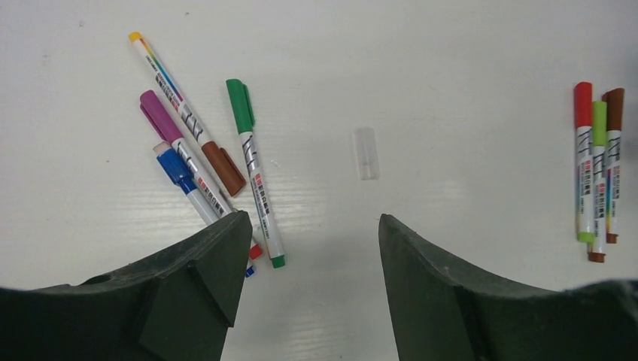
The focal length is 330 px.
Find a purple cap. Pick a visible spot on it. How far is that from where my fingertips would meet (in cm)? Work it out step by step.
Where the fingertips would meet: pixel (313, 220), depth ≈ 14.9 cm
Purple cap: pixel (151, 107), depth ≈ 22.8 cm
Ahead = object depth − fingertip depth = 22.8 − 14.9 = 7.9 cm
Right of the fingertips ≈ -11.6 cm
Down from the fingertips ≈ -7.1 cm
Distance = √(ahead² + right² + down²) = √(7.9² + (-11.6)² + (-7.1)²) = 15.7 cm
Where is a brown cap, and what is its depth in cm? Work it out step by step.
Position in the image: (233, 180)
Edges: (209, 142), (239, 190)
Size in the image = √((239 − 209)² + (190 − 142)²) = 57 px
True size ≈ 4.1 cm
Distance = focal length × true size ÷ size in the image = 330 × 4.1 ÷ 57 = 23.7 cm
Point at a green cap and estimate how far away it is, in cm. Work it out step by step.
Position in the image: (238, 90)
Edges: (234, 79), (247, 130)
Size in the image = √((247 − 234)² + (130 − 79)²) = 53 px
True size ≈ 4.0 cm
Distance = focal length × true size ÷ size in the image = 330 × 4.0 ÷ 53 = 24.9 cm
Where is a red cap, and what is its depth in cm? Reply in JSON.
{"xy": [583, 90], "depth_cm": 28.5}
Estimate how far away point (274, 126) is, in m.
0.249
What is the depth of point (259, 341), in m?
0.225
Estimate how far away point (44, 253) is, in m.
0.213
